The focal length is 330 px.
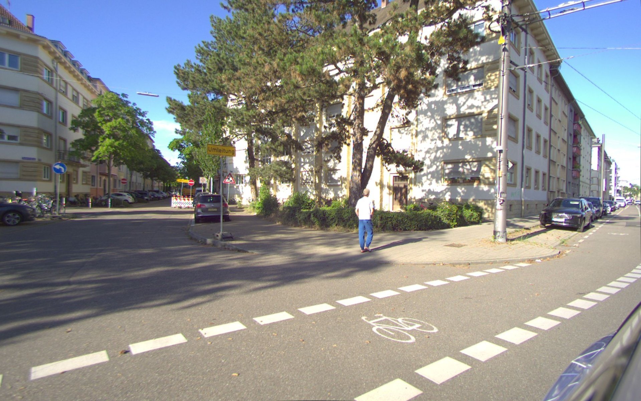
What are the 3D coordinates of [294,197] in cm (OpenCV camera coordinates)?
(-192, 12, 2922)

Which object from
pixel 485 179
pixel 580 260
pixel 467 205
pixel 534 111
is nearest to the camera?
pixel 580 260

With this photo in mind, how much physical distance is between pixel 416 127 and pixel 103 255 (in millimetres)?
23564

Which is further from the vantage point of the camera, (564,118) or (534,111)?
(564,118)

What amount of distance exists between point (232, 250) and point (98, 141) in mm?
37624

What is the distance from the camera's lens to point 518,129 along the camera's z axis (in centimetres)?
2434

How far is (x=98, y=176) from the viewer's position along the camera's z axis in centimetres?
4981

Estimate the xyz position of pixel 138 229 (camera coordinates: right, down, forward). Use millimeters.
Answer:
(-7115, 1252, 13237)

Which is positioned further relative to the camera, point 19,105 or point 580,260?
point 19,105

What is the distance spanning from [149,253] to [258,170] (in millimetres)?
20288

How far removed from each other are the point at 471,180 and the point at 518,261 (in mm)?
15888

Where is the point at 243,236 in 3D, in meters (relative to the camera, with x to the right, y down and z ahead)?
(-2.38, 1.25, 10.83)

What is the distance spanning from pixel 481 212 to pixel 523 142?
10.5 metres

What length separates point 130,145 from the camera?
114 feet

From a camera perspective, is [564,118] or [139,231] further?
[564,118]

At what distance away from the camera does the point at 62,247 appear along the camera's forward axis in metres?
8.82

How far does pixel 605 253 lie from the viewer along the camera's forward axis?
9804 mm

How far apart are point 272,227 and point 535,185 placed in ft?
82.8

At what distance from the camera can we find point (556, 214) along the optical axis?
697 inches

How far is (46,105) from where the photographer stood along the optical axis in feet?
108

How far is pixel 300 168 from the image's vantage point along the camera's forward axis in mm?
35597

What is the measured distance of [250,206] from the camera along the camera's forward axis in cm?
2639

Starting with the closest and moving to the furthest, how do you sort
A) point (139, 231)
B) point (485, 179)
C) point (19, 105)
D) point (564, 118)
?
1. point (139, 231)
2. point (485, 179)
3. point (19, 105)
4. point (564, 118)
